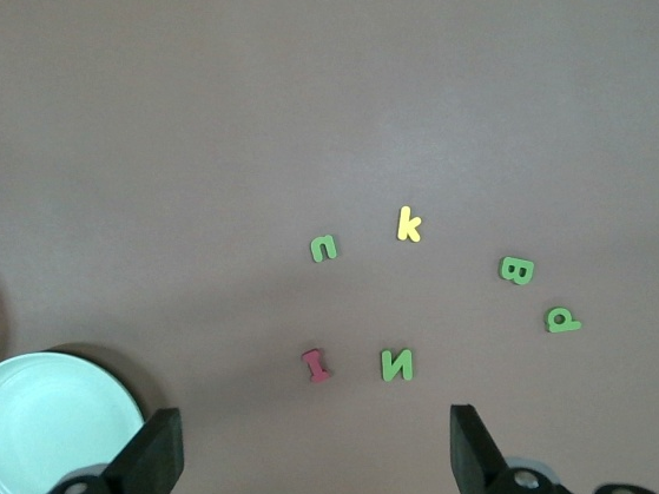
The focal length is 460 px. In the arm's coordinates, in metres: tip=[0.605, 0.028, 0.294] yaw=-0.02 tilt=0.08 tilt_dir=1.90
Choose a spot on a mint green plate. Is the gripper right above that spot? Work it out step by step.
Mint green plate: pixel (50, 415)
Spot straight below the gripper: (341, 293)
Error right in the image ≈ -0.304 m
Error up in the image ≈ -0.124 m
Image right, in the arm's axes = (cos(yaw), sin(yaw)) = (cos(-0.02), sin(-0.02)) = (1.000, -0.020)
Image up, in the arm's axes = (-sin(yaw), cos(yaw)) = (0.020, 1.000)
Move = error right · image right + error up · image up = -0.304 · (1.000, -0.020) + (-0.124) · (0.020, 1.000) = (-0.306, -0.118) m
New position = tip + move = (0.605, 0.028) + (-0.306, -0.118) = (0.299, -0.090) m
Length of the move = √((-0.306)² + (-0.118)²) = 0.328 m
Lined up (within 0.02 m)? 0.328 ≥ 0.02, so no
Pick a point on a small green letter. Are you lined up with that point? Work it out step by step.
Small green letter: pixel (515, 269)
Spot straight below the gripper: (341, 293)
Error right in the image ≈ 0.175 m
Error up in the image ≈ 0.023 m
Image right, in the arm's axes = (cos(yaw), sin(yaw)) = (cos(-0.02), sin(-0.02)) = (1.000, -0.020)
Image up, in the arm's axes = (-sin(yaw), cos(yaw)) = (0.020, 1.000)
Move = error right · image right + error up · image up = 0.175 · (1.000, -0.020) + 0.023 · (0.020, 1.000) = (0.175, 0.019) m
New position = tip + move = (0.605, 0.028) + (0.175, 0.019) = (0.780, 0.047) m
Length of the move = √(0.175² + 0.019²) = 0.176 m
Lined up (within 0.02 m)? 0.176 ≥ 0.02, so no
